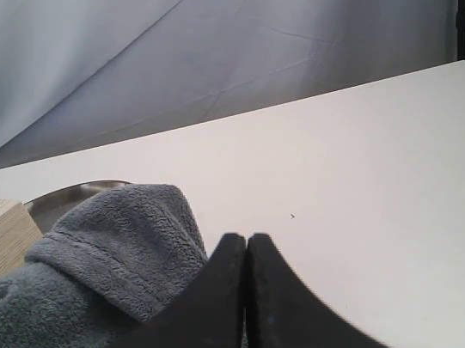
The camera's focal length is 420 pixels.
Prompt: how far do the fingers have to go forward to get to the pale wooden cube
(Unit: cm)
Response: ~19.0 cm.

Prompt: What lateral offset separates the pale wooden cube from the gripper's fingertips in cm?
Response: Left 18.1 cm.

